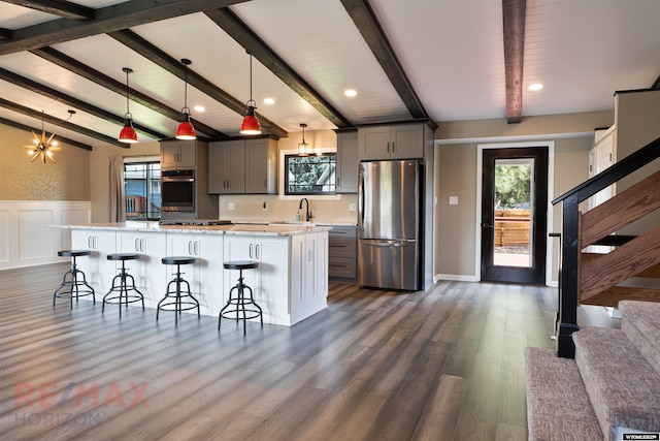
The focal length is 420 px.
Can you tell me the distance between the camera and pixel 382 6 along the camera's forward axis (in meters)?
3.62

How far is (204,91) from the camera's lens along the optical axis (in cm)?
571

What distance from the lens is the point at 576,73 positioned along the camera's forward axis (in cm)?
454

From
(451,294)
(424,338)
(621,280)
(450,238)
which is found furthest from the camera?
(450,238)

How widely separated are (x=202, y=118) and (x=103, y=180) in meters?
3.83

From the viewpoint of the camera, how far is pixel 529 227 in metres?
6.31

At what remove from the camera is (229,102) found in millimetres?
6031

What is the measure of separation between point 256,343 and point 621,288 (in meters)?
2.94

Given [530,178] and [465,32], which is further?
[530,178]

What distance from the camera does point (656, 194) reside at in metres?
2.53

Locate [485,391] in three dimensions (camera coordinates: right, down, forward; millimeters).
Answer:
(973, 1073, 2658)

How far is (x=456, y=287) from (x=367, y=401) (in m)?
3.95

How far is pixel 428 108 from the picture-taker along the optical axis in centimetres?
583

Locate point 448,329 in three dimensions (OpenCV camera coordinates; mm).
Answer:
(1119, 1036, 4020)

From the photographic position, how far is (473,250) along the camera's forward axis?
261 inches

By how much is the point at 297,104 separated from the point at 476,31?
2.93 m

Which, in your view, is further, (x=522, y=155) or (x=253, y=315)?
(x=522, y=155)

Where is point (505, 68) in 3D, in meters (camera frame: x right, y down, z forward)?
(1.80, -1.55, 4.35)

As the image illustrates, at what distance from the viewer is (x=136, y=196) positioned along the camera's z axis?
29.6 ft

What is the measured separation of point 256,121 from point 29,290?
13.4ft

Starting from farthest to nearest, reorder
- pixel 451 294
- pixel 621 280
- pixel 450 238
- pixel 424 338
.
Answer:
pixel 450 238
pixel 451 294
pixel 424 338
pixel 621 280

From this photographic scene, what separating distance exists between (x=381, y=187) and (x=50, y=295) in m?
4.53
